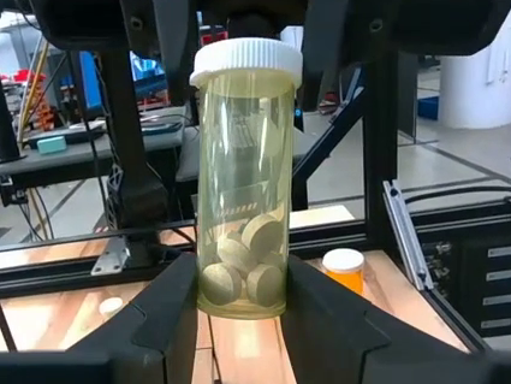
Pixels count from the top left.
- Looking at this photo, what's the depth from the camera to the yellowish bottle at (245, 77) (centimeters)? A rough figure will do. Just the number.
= 9
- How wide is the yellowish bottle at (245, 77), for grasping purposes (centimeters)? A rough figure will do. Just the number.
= 2
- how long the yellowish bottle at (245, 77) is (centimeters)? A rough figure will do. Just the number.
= 7
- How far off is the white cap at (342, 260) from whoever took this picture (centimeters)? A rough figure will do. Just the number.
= 45
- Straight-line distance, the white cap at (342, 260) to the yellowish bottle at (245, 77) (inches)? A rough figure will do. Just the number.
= 16
